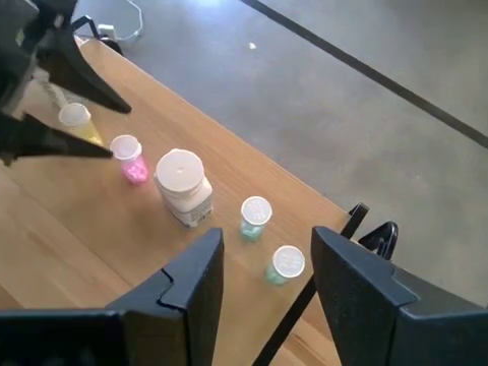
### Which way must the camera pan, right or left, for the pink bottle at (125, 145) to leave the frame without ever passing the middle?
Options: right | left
right

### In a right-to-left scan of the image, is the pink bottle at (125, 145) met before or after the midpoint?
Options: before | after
after

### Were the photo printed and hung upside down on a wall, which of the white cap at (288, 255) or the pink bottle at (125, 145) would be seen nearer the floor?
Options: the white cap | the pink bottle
the pink bottle

